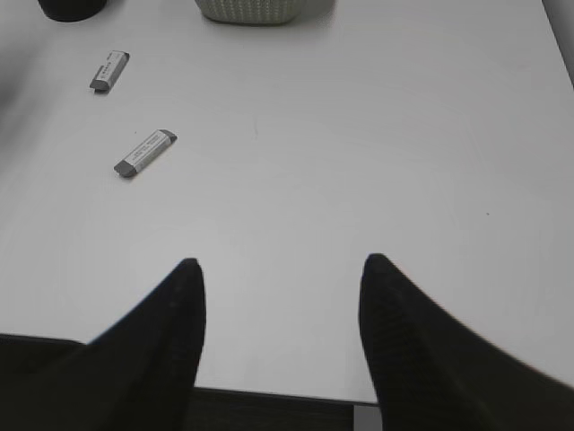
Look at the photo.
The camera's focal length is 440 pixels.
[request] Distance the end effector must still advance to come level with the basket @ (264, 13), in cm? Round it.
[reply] roughly 44 centimetres
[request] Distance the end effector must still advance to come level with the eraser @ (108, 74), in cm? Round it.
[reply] roughly 38 centimetres
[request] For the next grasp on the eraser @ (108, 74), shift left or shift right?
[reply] left
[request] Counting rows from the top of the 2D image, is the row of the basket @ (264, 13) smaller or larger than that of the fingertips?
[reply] smaller
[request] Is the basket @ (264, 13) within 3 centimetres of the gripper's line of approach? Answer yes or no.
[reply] no
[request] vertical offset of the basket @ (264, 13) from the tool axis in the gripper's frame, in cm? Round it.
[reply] up: 6 centimetres
